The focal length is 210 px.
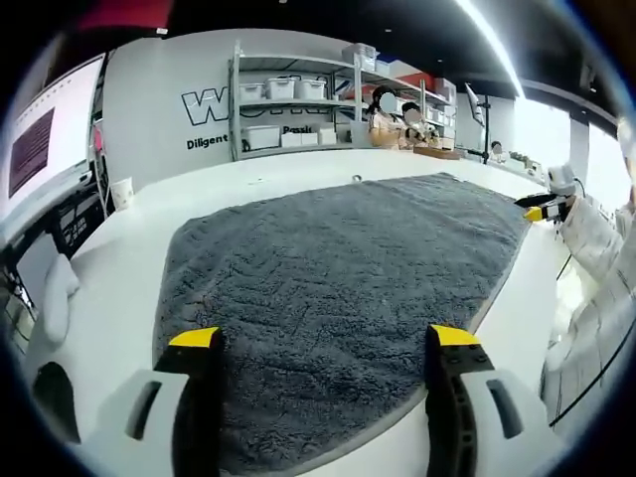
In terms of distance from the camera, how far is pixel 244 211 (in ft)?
0.945

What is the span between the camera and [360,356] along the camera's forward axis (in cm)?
10.0

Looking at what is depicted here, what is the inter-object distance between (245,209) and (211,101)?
2.611 meters

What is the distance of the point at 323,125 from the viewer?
9.016 ft

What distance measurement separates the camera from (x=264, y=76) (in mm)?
2041

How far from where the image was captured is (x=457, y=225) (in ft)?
0.800

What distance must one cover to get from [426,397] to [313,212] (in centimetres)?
24.5

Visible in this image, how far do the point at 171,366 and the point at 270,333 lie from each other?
0.208 ft

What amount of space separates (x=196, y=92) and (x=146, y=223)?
2563mm

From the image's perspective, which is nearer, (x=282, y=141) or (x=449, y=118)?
(x=282, y=141)

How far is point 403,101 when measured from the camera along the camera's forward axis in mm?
2728

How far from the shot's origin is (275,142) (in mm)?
2245

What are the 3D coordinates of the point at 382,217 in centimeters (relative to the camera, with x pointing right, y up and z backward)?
(7.7, 2.8, -26.3)

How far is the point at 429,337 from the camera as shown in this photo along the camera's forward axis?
0.100 meters

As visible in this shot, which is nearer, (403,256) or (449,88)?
(403,256)

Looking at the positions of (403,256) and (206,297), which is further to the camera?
(403,256)

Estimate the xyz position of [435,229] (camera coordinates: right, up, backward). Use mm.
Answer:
(140, 12, -233)

